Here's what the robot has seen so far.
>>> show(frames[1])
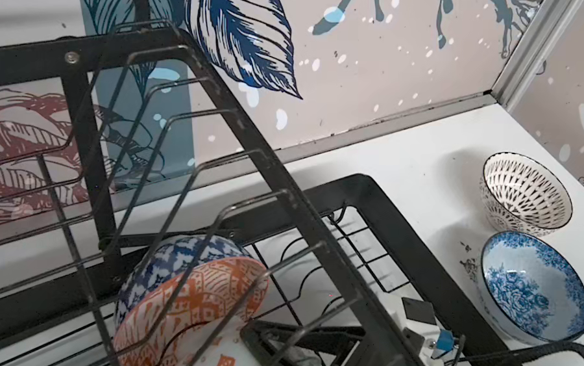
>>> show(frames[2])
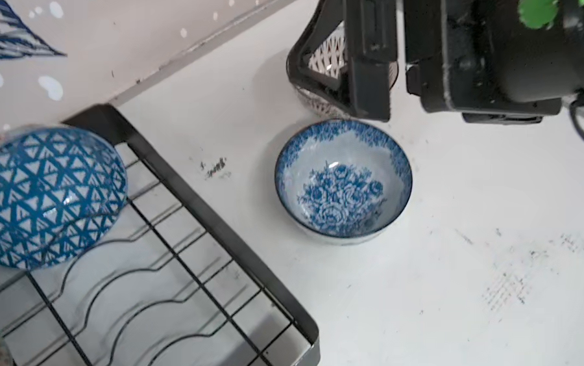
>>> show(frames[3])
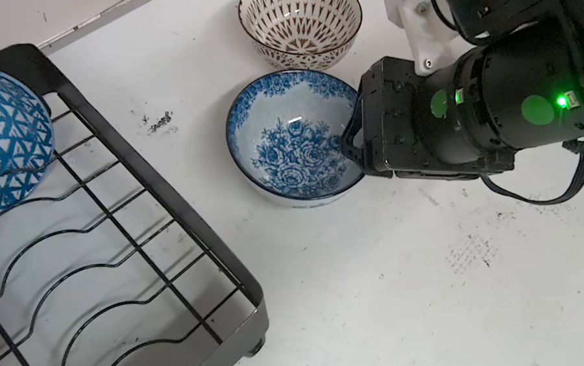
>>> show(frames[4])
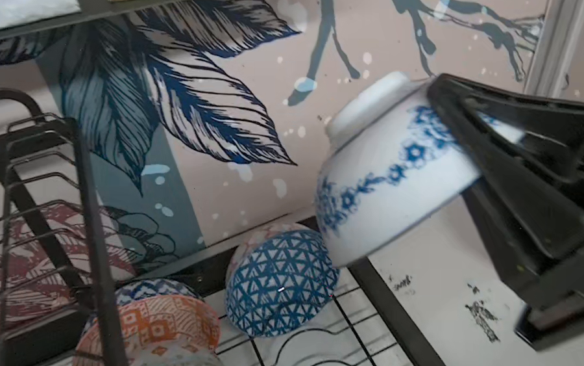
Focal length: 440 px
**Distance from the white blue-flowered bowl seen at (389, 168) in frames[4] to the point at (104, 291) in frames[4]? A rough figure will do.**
0.14 m

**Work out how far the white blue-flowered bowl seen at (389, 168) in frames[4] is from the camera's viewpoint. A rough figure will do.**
0.17 m

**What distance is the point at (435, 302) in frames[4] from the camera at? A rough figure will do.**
0.46 m

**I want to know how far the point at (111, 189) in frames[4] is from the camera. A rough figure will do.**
0.50 m

